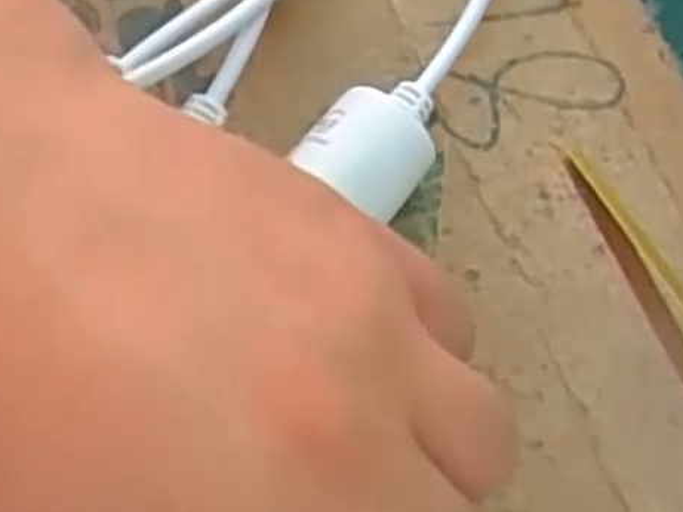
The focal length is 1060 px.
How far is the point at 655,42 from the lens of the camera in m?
0.286

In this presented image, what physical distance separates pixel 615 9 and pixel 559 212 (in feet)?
0.211

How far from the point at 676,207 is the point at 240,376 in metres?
0.150

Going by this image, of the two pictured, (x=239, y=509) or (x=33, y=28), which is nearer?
(x=239, y=509)

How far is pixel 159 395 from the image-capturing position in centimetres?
15.9

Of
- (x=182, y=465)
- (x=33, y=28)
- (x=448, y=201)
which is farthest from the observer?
(x=448, y=201)

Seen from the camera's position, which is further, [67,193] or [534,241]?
[534,241]

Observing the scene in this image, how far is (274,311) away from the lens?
0.167 m

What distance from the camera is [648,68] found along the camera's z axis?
0.282 metres

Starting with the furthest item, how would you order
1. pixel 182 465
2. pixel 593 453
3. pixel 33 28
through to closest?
1. pixel 593 453
2. pixel 33 28
3. pixel 182 465

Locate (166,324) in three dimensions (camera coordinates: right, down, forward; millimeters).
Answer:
(-26, 10, 164)

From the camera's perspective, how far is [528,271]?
0.866ft

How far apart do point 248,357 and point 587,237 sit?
130mm

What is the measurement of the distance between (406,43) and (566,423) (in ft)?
0.364

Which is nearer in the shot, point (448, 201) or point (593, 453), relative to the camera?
point (593, 453)

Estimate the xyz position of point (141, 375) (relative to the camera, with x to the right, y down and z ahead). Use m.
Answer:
(-0.029, 0.018, 0.160)

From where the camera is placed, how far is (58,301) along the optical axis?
0.163 metres

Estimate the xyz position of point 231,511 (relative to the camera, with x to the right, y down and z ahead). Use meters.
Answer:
(-0.016, 0.038, 0.159)

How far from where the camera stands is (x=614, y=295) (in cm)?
26.1

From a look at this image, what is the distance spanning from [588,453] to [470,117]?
0.093 meters

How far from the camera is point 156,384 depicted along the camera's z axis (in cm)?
16.0

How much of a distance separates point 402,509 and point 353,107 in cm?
11.2

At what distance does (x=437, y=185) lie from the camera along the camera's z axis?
274 mm
